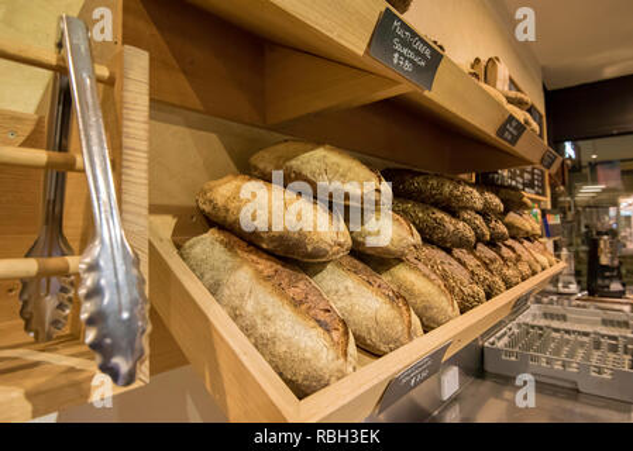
The metal tongs near column 109, row 241 and the crusty bread loaf near column 275, row 310: which one is nearer to the camera?
a) the metal tongs
b) the crusty bread loaf
Answer: a
What is the distance between the camera and the spot at pixel column 90, row 151?
a) 16.7 centimeters
b) 36.5 centimeters
Answer: b
What distance separates the price tag on shelf near column 405, row 50 from the camera?
a) 21.6 centimeters
b) 37.4 centimeters
c) 64.6 centimeters
d) 12.5 centimeters
Answer: c
From where the camera sits, does the spot at pixel column 271, row 104 lie nearer than the spot at pixel column 374, row 42?
a) No
b) Yes
Answer: a
Estimate depth: the spot at pixel column 4, row 210.
a) 115.4 centimeters
b) 67.5 centimeters
Answer: b
